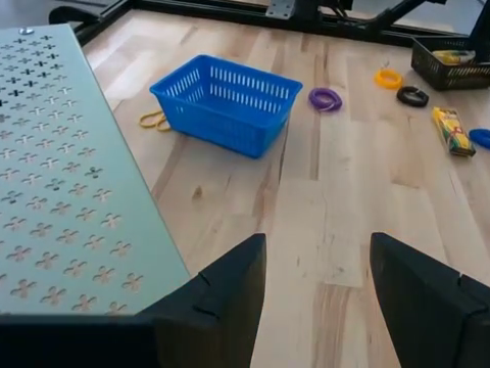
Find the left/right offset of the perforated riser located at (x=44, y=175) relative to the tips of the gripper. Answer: 0.119 m left
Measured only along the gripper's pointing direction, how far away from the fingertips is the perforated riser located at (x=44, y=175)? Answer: 0.040 m
